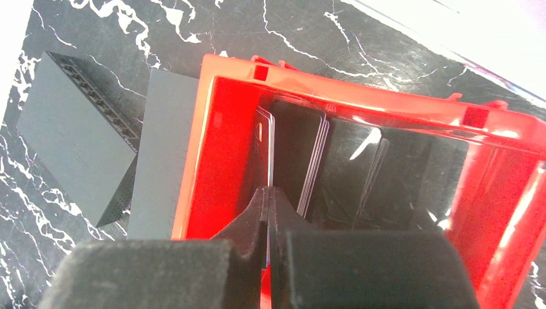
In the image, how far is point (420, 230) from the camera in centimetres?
17.6

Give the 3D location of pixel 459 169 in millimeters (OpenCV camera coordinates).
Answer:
(111, 7, 165)

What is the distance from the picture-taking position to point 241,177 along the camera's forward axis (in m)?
0.20

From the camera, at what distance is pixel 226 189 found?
18.7 centimetres

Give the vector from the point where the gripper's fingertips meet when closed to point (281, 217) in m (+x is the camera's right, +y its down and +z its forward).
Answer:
(0.005, 0.002, -0.053)

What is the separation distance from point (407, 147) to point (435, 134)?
17 millimetres

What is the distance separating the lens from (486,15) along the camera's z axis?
6.19 inches

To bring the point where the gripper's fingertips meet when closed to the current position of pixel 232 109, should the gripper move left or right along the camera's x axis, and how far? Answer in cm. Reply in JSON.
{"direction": "left", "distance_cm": 2.3}

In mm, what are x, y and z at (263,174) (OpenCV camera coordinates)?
(-7, 12, 197)

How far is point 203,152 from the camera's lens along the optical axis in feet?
0.51

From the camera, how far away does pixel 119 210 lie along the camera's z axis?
0.28m

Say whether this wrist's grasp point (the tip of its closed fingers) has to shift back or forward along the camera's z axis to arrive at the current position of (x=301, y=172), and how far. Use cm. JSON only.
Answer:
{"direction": "forward", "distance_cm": 5.2}

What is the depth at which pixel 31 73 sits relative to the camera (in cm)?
33.0

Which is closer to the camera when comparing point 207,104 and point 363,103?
point 363,103

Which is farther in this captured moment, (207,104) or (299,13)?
(299,13)

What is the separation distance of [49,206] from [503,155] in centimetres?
44.9

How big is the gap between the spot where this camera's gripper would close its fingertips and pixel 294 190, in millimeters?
58

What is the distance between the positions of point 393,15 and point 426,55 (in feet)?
0.11

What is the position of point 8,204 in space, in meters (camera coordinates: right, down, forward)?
(-0.365, 0.065, 0.380)

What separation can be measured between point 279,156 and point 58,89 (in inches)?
9.34

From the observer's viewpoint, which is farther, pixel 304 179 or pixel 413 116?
pixel 304 179

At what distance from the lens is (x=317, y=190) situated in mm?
200

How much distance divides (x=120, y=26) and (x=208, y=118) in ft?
0.64

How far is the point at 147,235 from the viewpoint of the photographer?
24.4cm

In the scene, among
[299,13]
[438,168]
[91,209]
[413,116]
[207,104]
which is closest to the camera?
[413,116]

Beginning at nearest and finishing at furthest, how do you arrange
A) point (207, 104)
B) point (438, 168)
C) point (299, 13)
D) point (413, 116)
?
point (413, 116) → point (207, 104) → point (438, 168) → point (299, 13)

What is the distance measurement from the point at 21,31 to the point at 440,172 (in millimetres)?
460
